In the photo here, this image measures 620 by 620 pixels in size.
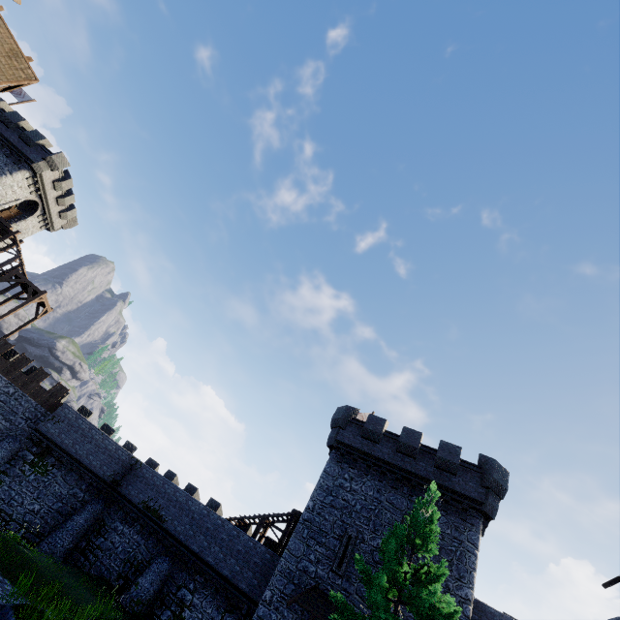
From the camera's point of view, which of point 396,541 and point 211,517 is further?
point 211,517

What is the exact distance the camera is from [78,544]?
78.5ft

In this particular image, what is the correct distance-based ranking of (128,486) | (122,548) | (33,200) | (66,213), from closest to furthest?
(122,548)
(128,486)
(33,200)
(66,213)

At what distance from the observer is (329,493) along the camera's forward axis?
67.4ft

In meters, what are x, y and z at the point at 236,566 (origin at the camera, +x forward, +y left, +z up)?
(20.89, 4.93, -17.27)

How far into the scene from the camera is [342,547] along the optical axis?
18.1 metres

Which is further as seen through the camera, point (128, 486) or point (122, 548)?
point (128, 486)

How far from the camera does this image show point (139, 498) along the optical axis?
83.4 feet

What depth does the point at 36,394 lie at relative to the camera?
87.9 feet

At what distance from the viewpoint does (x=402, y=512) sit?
19.0 meters

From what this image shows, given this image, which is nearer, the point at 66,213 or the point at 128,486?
the point at 128,486

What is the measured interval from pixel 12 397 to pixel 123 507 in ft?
42.9

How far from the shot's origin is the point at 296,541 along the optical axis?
61.7 ft

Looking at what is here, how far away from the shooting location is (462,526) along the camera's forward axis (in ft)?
59.2

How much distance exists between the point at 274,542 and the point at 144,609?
884 centimetres

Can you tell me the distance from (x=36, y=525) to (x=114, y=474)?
5.60 m

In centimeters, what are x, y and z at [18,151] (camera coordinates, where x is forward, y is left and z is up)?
(3036, 2851, 1551)

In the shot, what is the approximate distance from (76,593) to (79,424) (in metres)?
14.3

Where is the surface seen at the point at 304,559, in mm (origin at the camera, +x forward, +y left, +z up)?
(18062, 310, -14535)

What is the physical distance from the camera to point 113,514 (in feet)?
82.7

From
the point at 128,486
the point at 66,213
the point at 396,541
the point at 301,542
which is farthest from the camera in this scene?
the point at 66,213

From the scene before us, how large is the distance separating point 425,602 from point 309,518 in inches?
449

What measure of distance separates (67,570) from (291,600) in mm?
14840
